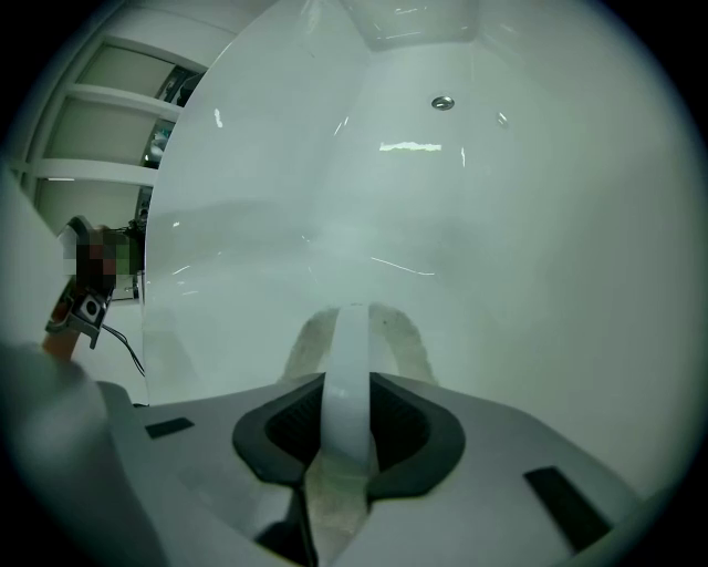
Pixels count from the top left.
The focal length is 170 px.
Prompt: Identify whichever of point column 351, row 140 and point column 439, row 152 lies farther from the camera. Answer in a sentence.
Response: The farther one is point column 351, row 140.

Prompt: Calculate the distance from point column 351, row 140 to point column 439, row 152. Tell me briefly.
Response: Straight line: 0.291 m.

